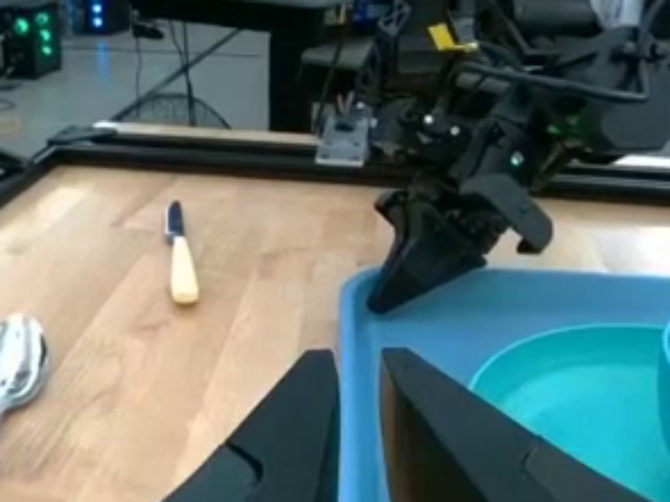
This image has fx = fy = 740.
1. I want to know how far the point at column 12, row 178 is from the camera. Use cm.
roughly 71.2 centimetres
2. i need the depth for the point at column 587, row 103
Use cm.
roughly 47.0 centimetres
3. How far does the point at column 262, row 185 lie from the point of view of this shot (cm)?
roughly 77.3 centimetres
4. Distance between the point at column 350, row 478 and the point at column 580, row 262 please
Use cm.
roughly 34.7 centimetres
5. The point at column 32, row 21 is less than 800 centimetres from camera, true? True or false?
true
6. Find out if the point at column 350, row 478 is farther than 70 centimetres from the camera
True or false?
false
